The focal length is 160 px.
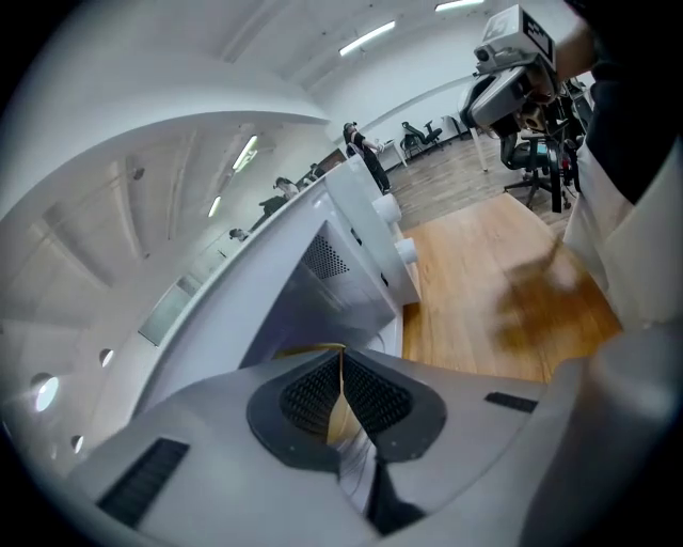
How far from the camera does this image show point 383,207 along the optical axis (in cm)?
19.2

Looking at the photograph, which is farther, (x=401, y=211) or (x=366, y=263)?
(x=401, y=211)

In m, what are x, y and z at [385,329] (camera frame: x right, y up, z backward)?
(0.069, -0.083, -0.228)

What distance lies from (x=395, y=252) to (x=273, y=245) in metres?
0.16

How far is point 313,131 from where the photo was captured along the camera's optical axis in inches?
134.41

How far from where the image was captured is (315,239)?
170 millimetres

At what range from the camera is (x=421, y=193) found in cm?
211.7

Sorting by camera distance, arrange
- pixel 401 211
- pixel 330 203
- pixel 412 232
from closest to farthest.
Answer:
pixel 330 203, pixel 412 232, pixel 401 211

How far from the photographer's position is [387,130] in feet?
10.85

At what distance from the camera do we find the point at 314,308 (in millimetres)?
269

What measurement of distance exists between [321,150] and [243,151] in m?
2.02

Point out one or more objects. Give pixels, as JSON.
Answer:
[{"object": "container", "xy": [311, 349]}]

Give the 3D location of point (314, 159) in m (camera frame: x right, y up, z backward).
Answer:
(-0.677, 3.108, -3.843)

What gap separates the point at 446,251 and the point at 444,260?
26mm

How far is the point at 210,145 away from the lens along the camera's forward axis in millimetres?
2272

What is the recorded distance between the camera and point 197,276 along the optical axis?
169.23 inches

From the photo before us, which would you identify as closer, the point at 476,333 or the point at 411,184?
the point at 476,333

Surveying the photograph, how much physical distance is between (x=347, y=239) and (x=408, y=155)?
16.479 feet
